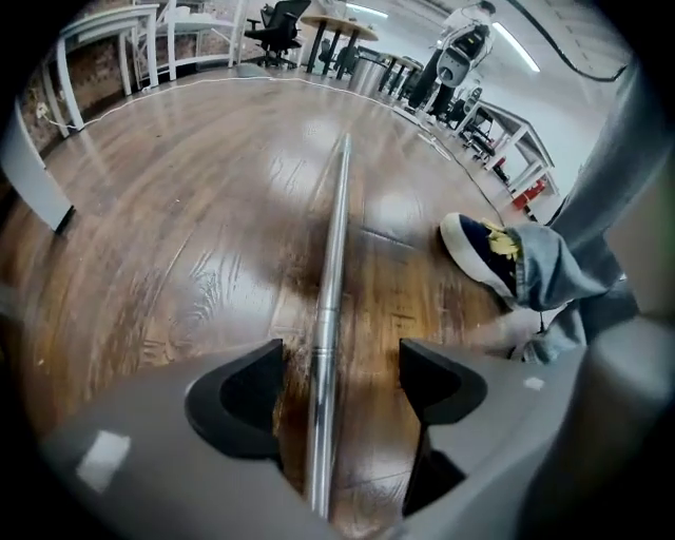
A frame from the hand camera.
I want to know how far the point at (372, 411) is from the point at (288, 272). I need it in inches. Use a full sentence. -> The distance from the point at (372, 411) to the point at (288, 272) is 5.1 inches.
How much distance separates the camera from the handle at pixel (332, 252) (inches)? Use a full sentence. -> The camera depth at the handle at pixel (332, 252) is 5.5 inches.
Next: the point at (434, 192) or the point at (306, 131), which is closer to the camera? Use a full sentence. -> Between the point at (434, 192) and the point at (306, 131), the one more in the foreground is the point at (306, 131).
